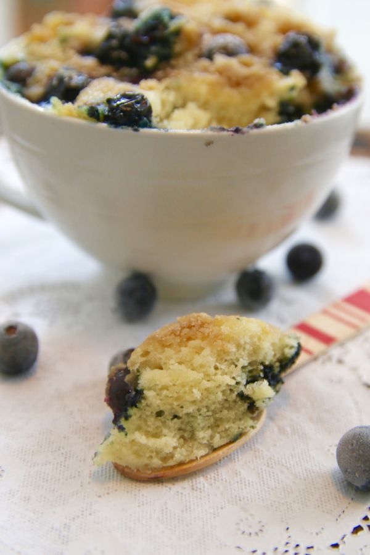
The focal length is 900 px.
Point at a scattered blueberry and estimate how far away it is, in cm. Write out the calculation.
Position in the image: (135, 297)
Endpoints: (131, 321), (140, 273)
Size in pixels = √((140 - 131)² + (321 - 273)²) = 49 px
Physical size ≈ 1.4 cm
Depth = focal length × physical size / size in pixels = 900 × 1.4 / 49 = 25.7 cm
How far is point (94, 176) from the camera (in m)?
0.23
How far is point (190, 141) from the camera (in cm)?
22.1
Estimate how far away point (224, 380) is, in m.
0.21
